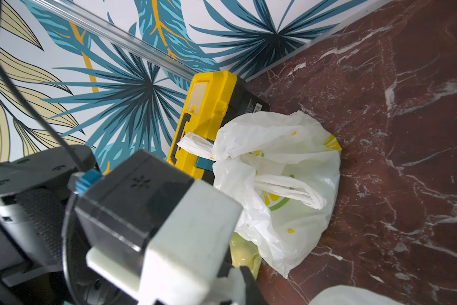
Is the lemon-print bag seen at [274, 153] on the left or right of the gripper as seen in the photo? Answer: My answer: right.
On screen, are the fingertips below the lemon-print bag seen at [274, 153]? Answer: Yes.
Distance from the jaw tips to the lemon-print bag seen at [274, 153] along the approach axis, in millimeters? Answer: 215 mm or so.
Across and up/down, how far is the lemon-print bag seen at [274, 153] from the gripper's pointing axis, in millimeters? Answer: Move the gripper 86 mm to the right and 28 mm down.
